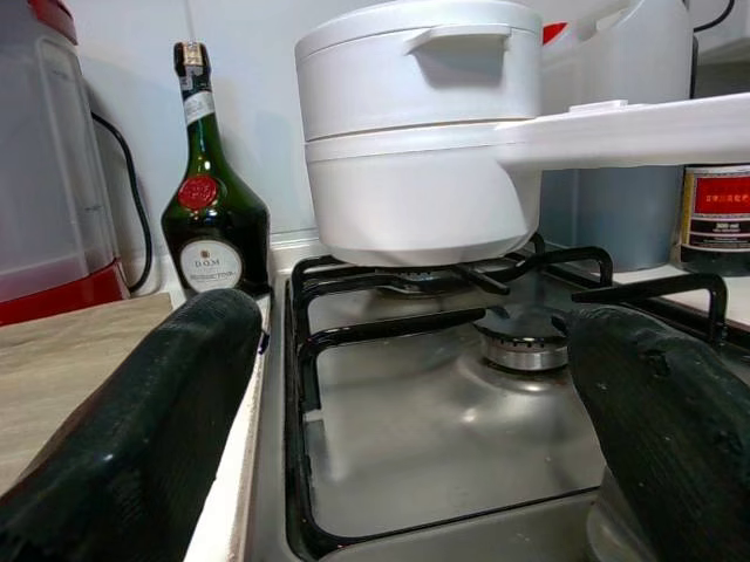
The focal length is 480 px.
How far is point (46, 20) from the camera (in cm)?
36.8
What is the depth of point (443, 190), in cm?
31.2
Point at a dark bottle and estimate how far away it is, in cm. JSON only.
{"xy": [215, 219], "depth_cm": 42.8}
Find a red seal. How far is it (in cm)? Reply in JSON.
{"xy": [196, 193], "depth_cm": 43.0}
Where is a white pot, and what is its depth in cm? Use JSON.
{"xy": [404, 63], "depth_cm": 29.7}
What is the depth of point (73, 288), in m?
0.373
